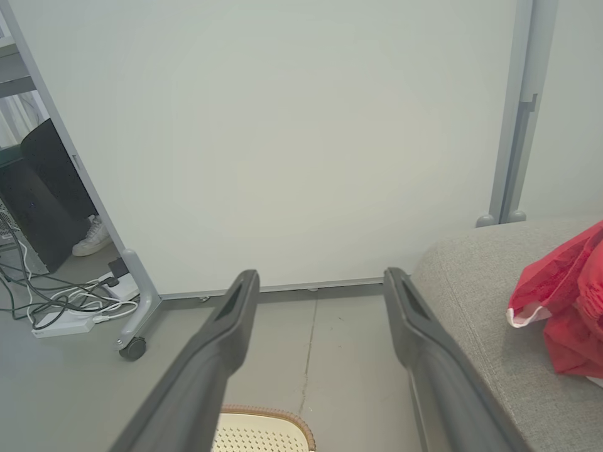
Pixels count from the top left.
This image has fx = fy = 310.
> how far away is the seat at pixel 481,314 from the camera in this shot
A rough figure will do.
32 centimetres.
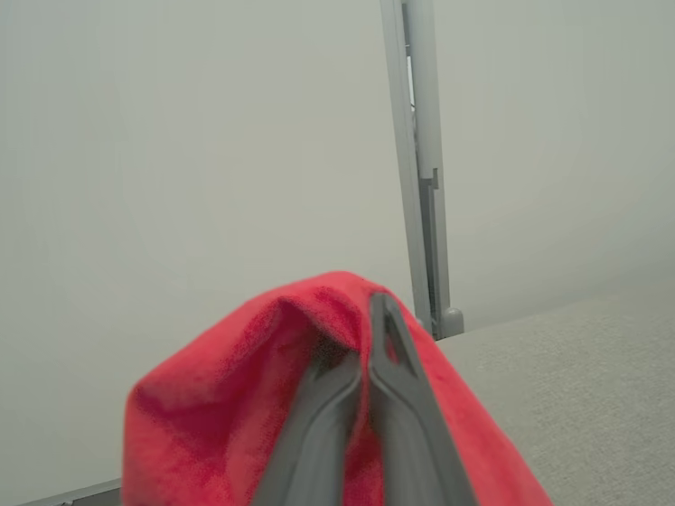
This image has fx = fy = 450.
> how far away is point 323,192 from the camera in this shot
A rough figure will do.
69 centimetres.
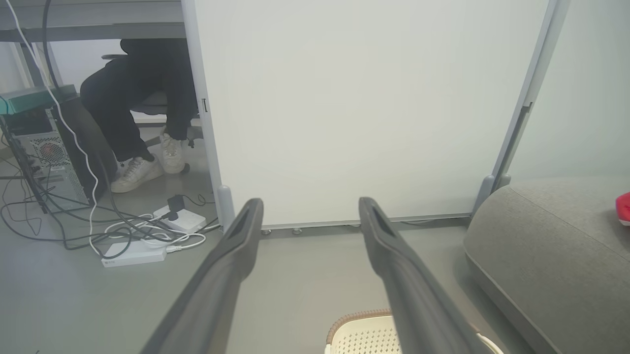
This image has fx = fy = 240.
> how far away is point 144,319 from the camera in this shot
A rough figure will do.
62 centimetres.
